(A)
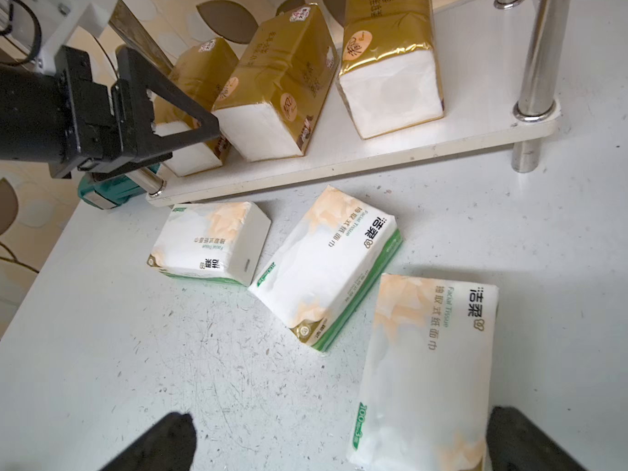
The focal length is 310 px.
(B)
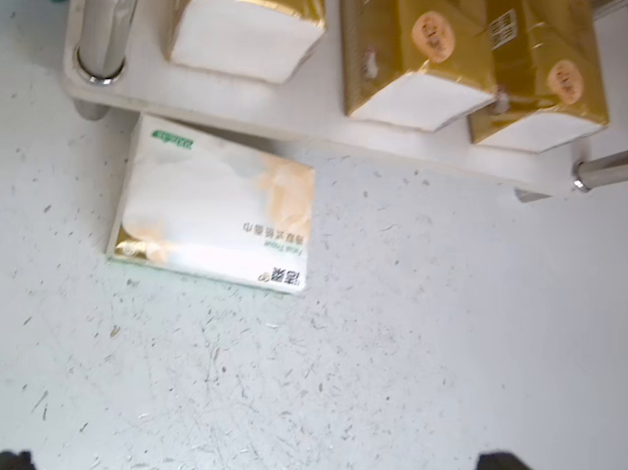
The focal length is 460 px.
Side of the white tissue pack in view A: right.
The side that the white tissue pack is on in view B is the left.
